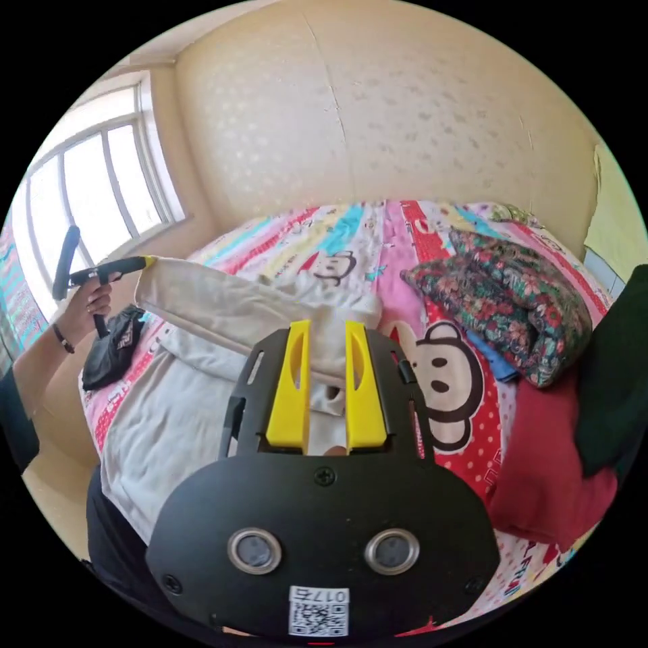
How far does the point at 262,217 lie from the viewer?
1279 mm

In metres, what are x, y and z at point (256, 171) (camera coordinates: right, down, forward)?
(-0.500, -1.178, 1.053)

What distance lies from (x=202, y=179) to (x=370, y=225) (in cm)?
160.6

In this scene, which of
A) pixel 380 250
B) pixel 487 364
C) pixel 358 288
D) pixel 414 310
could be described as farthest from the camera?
pixel 380 250

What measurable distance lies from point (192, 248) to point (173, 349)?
1.407 m

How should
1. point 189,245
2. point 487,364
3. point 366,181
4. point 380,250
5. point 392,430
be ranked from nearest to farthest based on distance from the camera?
1. point 392,430
2. point 487,364
3. point 380,250
4. point 366,181
5. point 189,245

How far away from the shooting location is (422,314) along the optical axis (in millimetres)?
300

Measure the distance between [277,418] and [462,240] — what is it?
0.362m

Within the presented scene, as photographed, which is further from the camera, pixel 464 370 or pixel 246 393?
pixel 464 370

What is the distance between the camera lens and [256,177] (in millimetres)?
1083

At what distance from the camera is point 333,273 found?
1.445 ft

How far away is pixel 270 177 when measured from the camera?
42.19 inches

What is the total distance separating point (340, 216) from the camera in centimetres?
86.0

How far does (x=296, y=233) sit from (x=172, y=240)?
1.130 meters

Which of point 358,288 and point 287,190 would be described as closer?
point 358,288

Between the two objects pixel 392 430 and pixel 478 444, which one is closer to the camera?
pixel 392 430

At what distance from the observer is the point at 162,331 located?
0.436m

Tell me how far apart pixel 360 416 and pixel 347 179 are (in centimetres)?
136.2

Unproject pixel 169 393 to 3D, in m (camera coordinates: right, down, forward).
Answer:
(-0.274, 0.108, 0.257)

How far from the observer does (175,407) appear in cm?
23.4

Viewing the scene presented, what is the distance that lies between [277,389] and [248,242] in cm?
98.5

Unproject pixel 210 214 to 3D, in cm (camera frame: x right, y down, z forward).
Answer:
(-103.1, -105.5, 134.6)

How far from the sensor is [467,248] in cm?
23.7
